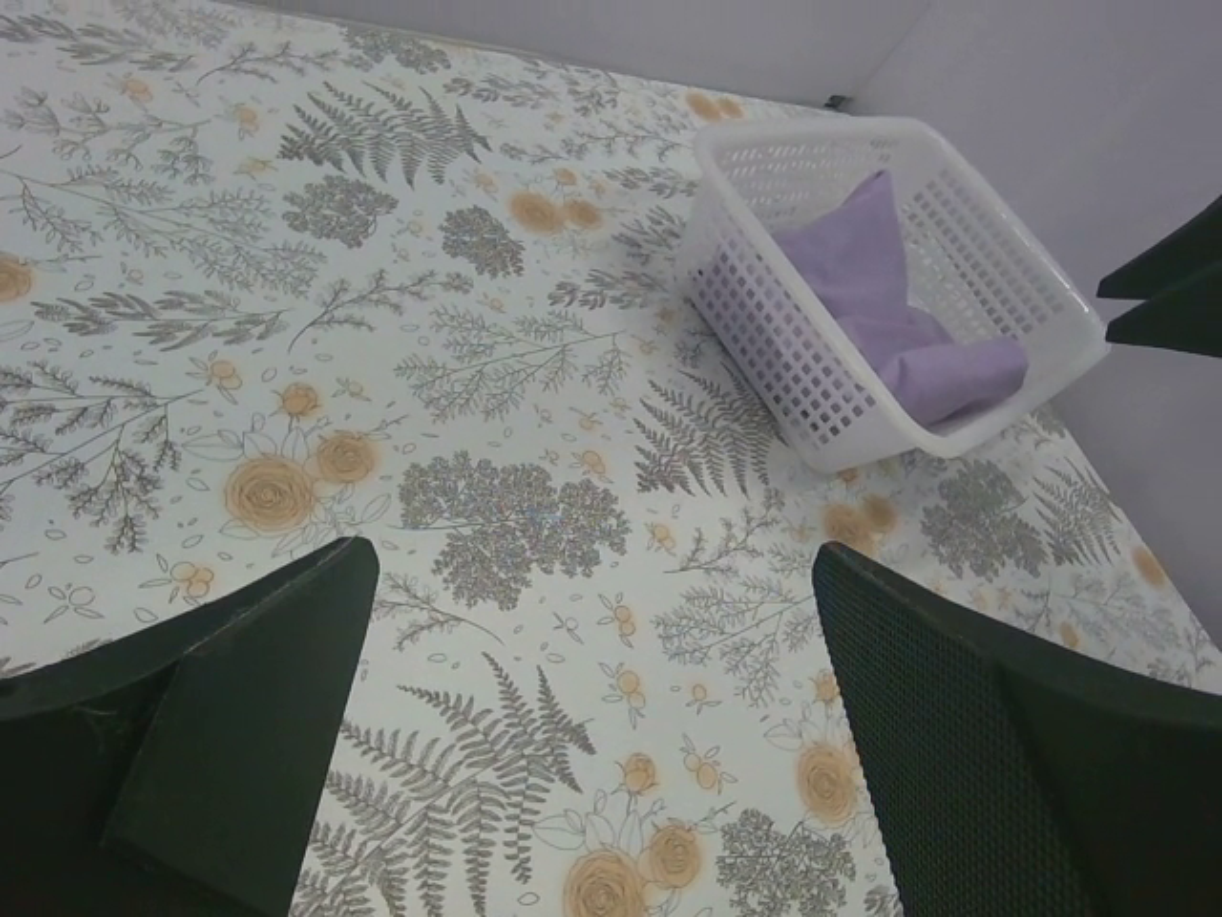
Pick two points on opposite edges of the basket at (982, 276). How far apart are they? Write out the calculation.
Physical size ≈ 26.4 cm
Edges: (760, 122), (985, 438)
Apparent size = √((985 − 760)² + (438 − 122)²) = 388 px
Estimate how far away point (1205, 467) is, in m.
0.677
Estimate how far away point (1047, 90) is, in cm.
74.0
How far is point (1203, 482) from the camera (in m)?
0.680
